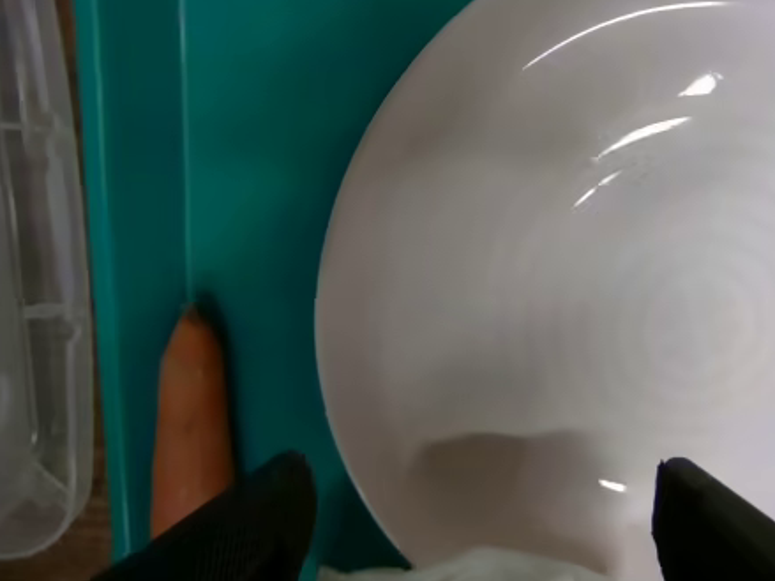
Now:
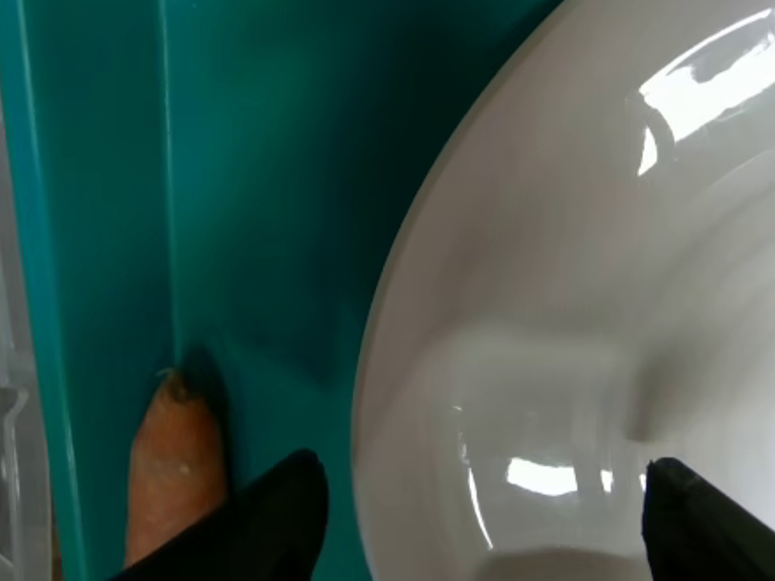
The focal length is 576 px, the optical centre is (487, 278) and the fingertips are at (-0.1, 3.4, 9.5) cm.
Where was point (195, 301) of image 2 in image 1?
[204, 255]
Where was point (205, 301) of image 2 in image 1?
[211, 254]
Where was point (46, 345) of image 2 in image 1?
[102, 300]
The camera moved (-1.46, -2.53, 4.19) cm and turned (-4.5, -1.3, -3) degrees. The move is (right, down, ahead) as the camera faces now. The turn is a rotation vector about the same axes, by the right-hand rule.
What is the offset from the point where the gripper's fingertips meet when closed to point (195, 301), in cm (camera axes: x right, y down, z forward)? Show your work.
In image 1: (204, 255)
Lens distortion: small
With the camera's turn undone = (204, 255) rotated by (4.5, 1.3, 3) degrees = (221, 196)
Parallax in y = 196 - 301 = -105 px
Pixels from centre = 196 - 278 = -82 px
Depth = (focal length * move down - pixels from centre * move ahead) / parallax = (576 * (-2.53) - (-82) * 4.19) / (-105) = (-1457.28 - (-343.58)) / (-105) = -1113.7 / (-105) = 10.6 cm
Right of the camera = (x - centre x) * depth / focal length = (195 - 487) * 10.6 / 576 = -5.4 cm
Down from the camera = (y - centre y) * depth / focal length = (301 - 278) * 10.6 / 576 = 0.4 cm
Offset = (right, down, depth) - fingertips = (-5.4, 0.4, 10.6) - (-0.1, 3.4, 9.5) = (-5.3, -3.0, 1.1) cm
Between the fingers? no
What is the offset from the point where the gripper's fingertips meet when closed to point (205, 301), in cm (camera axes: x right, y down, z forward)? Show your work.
In image 1: (211, 254)
Lens distortion: small
With the camera's turn undone = (211, 254) rotated by (4.5, 1.3, 3) degrees = (228, 195)
Parallax in y = 195 - 301 = -106 px
Pixels from centre = 195 - 278 = -83 px
Depth = (focal length * move down - pixels from centre * move ahead) / parallax = (576 * (-2.53) - (-83) * 4.19) / (-106) = (-1457.28 - (-347.77)) / (-106) = -1109.51 / (-106) = 10.5 cm
Right of the camera = (x - centre x) * depth / focal length = (205 - 487) * 10.5 / 576 = -5.1 cm
Down from the camera = (y - centre y) * depth / focal length = (301 - 278) * 10.5 / 576 = 0.4 cm
Offset = (right, down, depth) - fingertips = (-5.1, 0.4, 10.5) - (-0.1, 3.4, 9.5) = (-5.0, -3.0, 1.0) cm
Between the fingers? no
